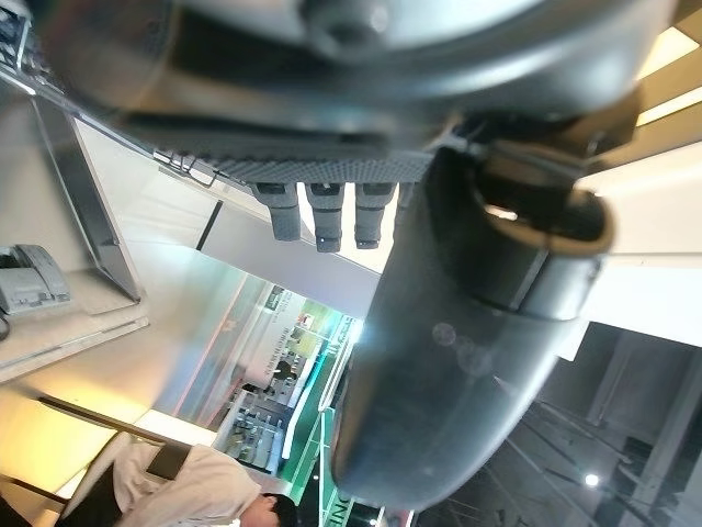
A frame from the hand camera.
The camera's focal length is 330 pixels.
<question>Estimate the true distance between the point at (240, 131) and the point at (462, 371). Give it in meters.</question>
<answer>0.063 meters</answer>
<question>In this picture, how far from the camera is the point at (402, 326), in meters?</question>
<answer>0.070 meters</answer>
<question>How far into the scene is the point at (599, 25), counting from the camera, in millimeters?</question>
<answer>45 millimeters</answer>
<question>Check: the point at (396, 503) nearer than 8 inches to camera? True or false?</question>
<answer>true</answer>
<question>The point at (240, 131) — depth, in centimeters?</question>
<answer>6.2 centimeters</answer>
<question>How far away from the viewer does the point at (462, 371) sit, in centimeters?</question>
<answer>6.6 centimeters</answer>
